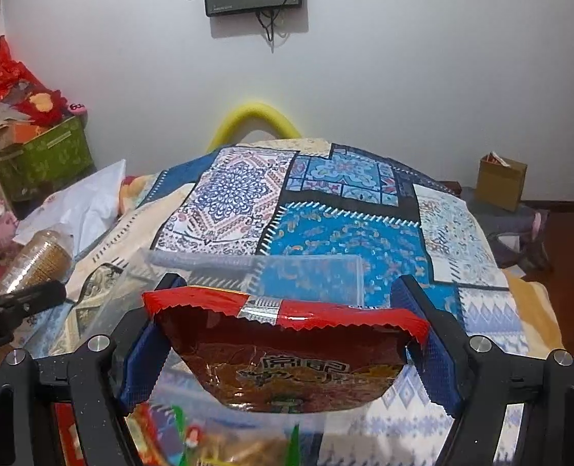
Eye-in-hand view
Would you say the spot at pixel x=184, y=69 lies more than 0.78 metres from where the camera is? Return a boolean. -> true
How far into the scene is the red snack bag at x=296, y=362, counting from the camera? -> ~0.092 metres
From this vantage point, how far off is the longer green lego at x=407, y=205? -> longer green lego not found
What distance is there between the spot at pixel x=311, y=376 and the spot at pixel x=103, y=36? -> ~1.670 metres
